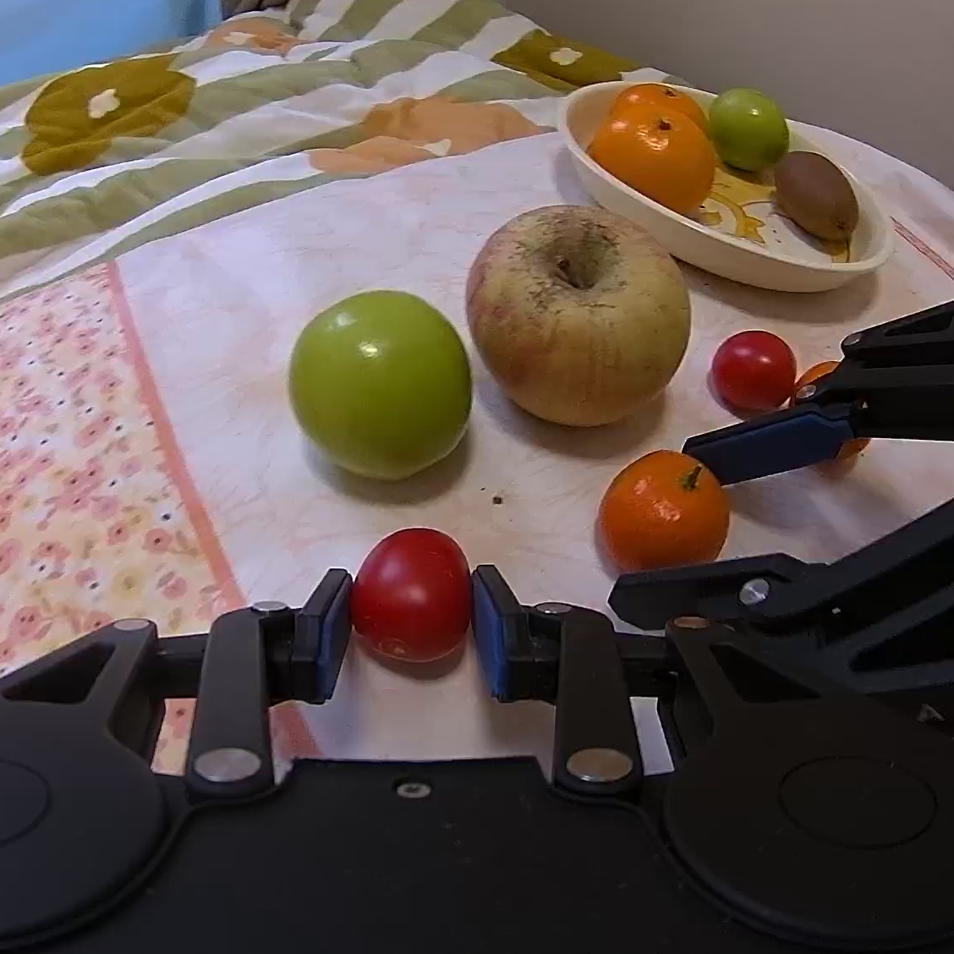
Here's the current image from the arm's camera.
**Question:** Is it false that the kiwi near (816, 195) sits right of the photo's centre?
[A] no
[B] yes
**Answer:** [A]

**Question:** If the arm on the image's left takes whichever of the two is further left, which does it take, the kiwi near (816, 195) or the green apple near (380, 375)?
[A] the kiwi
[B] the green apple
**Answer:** [B]

